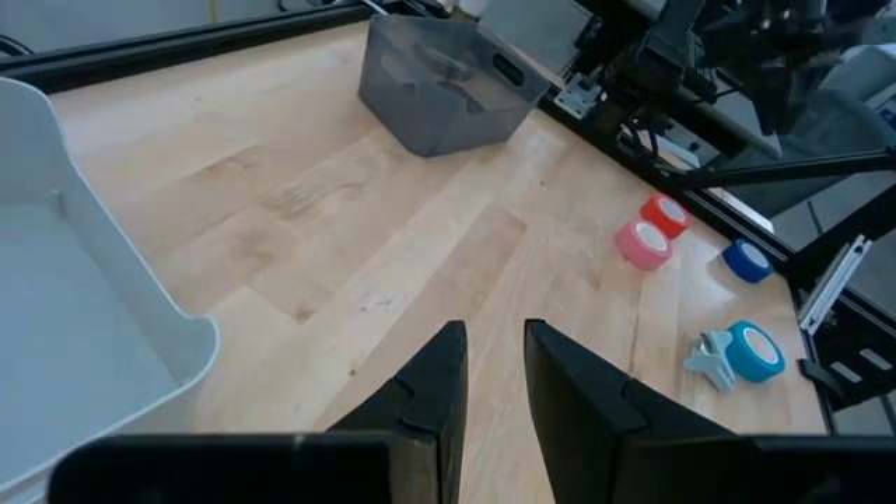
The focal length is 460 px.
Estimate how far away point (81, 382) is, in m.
0.221
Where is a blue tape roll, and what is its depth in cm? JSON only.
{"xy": [753, 354], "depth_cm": 45.0}
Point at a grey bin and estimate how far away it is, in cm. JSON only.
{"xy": [443, 109], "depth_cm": 42.7}
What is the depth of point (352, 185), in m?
0.399
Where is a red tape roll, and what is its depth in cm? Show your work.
Pixel: (664, 212)
Opposite edges: (647, 200), (683, 228)
Apparent span = √((683 − 647)² + (228 − 200)²) = 46 px
Actual span ≈ 5.7 cm
Depth = focal length × actual span / apparent span = 460 × 5.7 / 46 = 57.0 cm
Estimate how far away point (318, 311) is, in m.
0.305
